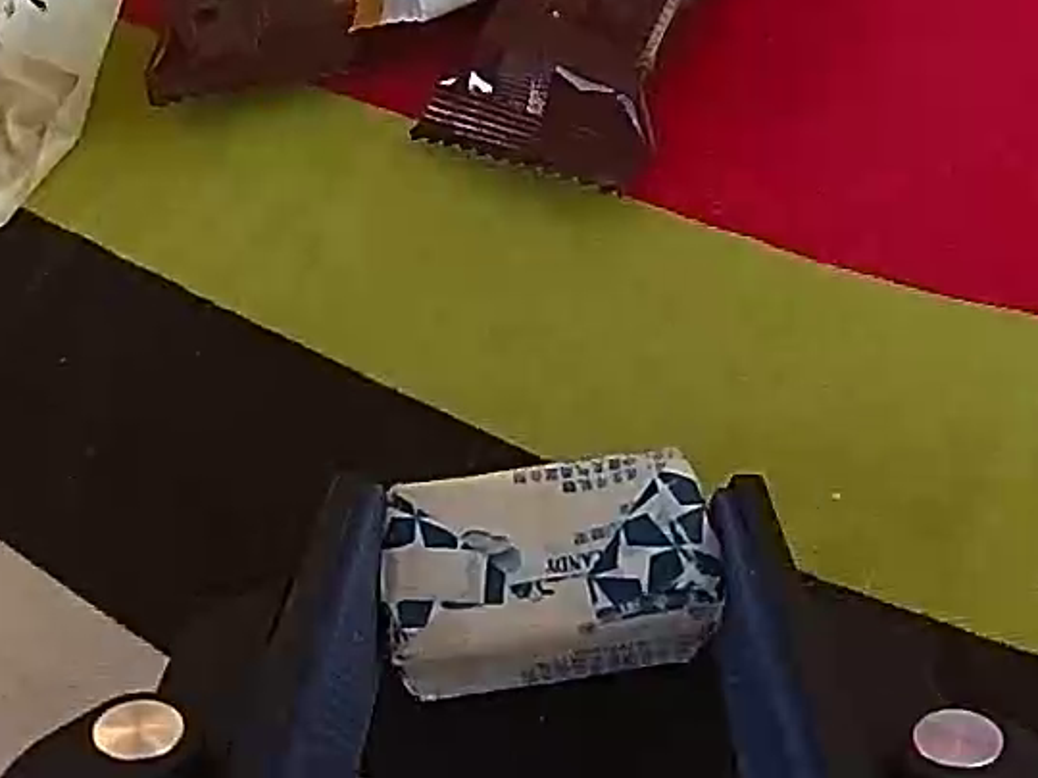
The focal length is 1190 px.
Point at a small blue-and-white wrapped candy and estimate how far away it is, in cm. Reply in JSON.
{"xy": [552, 577], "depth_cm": 11.3}
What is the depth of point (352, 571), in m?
0.10
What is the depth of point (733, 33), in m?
0.18
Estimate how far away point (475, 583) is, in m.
0.11
